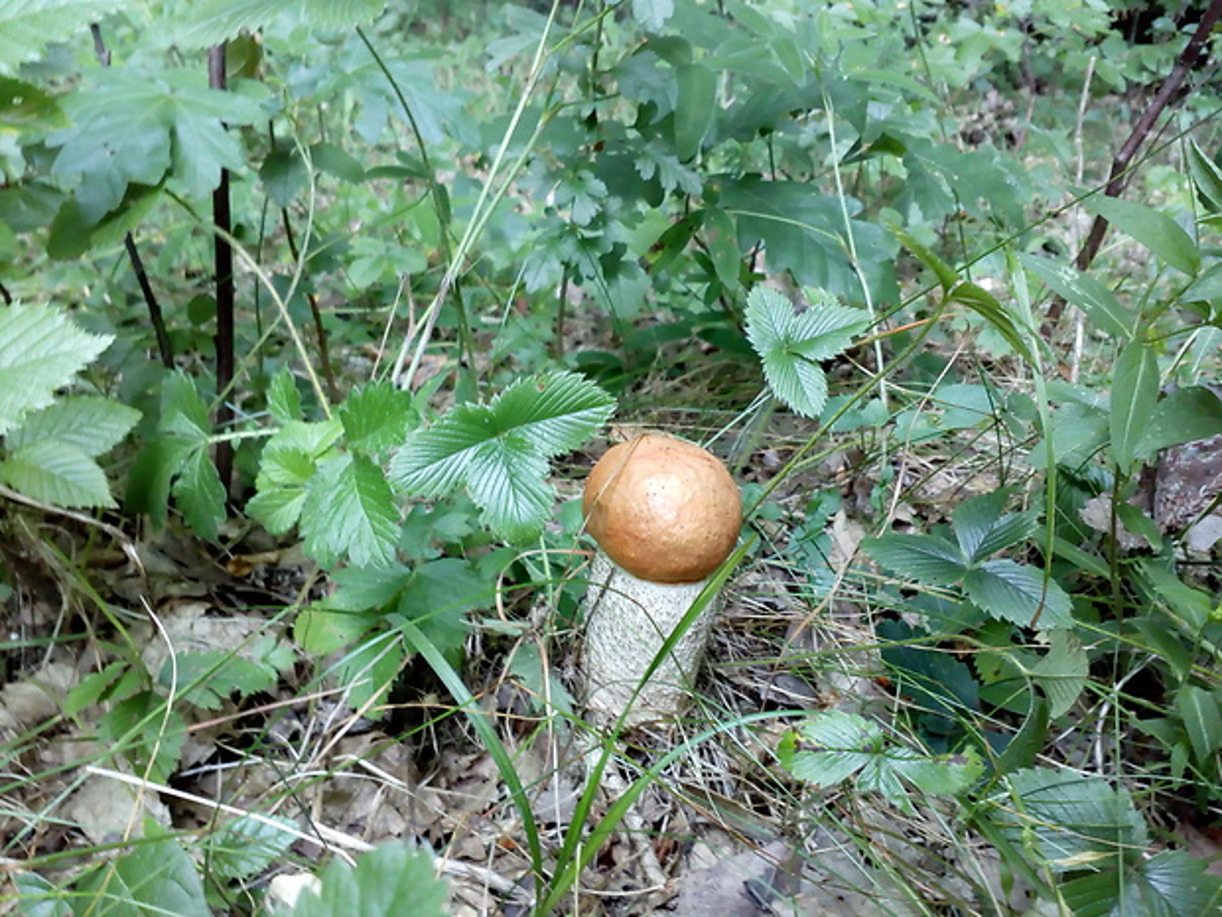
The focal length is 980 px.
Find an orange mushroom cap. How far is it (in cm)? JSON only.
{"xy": [663, 509], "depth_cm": 35.8}
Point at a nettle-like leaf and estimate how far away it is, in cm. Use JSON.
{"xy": [505, 448], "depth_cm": 34.0}
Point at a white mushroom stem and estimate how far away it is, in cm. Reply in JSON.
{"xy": [639, 641], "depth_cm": 40.3}
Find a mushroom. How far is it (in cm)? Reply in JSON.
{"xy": [653, 570], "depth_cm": 36.7}
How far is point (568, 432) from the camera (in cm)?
34.2
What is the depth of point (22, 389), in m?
0.31
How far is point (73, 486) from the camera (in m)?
0.36
